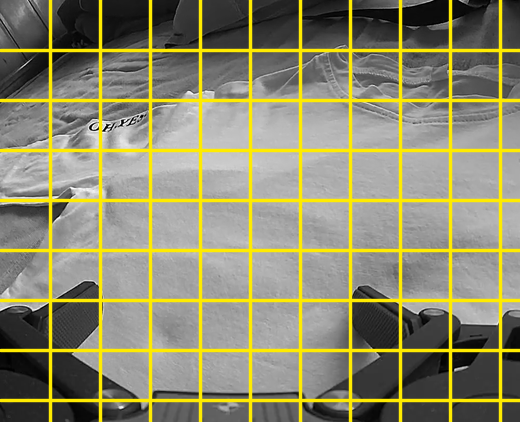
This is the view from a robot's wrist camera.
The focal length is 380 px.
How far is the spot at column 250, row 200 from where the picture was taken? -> Depth: 8.6 inches.
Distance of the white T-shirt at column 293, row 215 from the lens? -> Roughly 7.8 inches.
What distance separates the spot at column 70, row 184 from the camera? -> 13.0 inches.
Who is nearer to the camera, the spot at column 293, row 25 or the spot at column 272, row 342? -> The spot at column 272, row 342.
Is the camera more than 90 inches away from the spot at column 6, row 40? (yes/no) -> no
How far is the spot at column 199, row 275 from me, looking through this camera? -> Roughly 7.6 inches.
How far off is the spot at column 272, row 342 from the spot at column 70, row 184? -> 10.5 inches or so.
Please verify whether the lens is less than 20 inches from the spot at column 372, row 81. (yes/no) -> yes
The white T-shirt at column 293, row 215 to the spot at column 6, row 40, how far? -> That's roughly 49.6 inches.
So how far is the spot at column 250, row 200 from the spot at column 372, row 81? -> Straight line: 5.5 inches.
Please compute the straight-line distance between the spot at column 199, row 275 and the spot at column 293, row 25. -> I'd say 14.6 inches.
